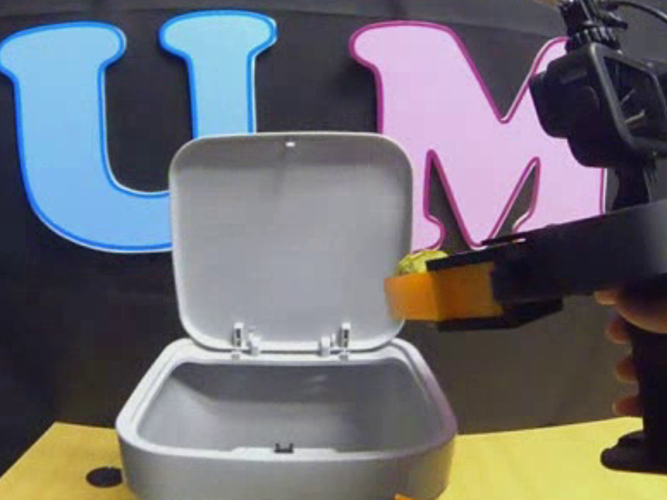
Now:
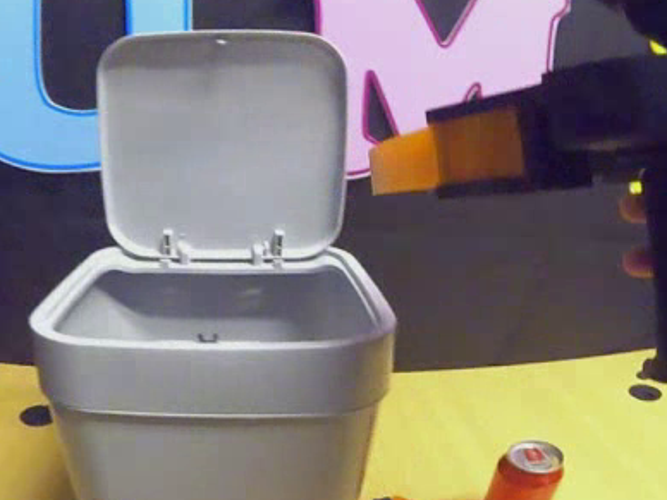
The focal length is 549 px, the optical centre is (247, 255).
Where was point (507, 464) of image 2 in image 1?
out of view
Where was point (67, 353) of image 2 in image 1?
[152, 460]
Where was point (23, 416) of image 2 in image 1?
[90, 477]
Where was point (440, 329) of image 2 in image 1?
[498, 395]
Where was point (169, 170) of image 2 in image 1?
[240, 267]
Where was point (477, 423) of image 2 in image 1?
[533, 491]
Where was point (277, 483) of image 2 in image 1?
out of view
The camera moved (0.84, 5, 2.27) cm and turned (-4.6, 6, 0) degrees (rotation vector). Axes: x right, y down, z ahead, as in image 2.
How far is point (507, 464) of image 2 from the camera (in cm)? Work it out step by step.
In image 1: out of view, so can't triangulate
Depth ≈ 41.5 cm
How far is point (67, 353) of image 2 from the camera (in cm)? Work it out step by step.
In image 1: (152, 460)
Lens distortion: too large to triangulate
Depth ≈ 26.5 cm
